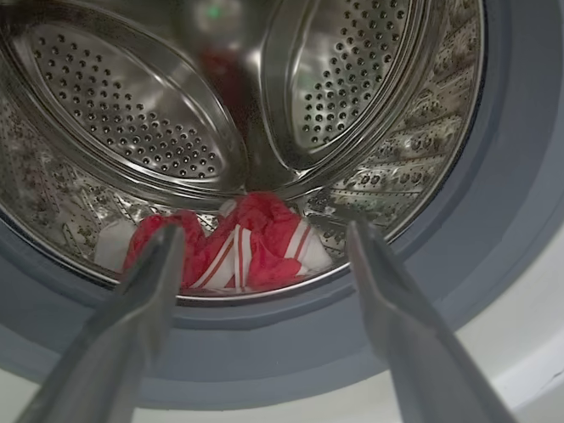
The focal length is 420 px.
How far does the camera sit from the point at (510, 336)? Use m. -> Approximately 0.266 meters.
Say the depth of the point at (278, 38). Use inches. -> Approximately 20.6 inches.
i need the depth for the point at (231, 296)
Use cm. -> Approximately 34.4 centimeters.
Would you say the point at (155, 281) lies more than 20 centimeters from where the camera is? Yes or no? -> No.
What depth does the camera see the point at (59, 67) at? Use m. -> Approximately 0.526 meters.
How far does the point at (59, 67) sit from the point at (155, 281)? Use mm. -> Approximately 541 millimeters.
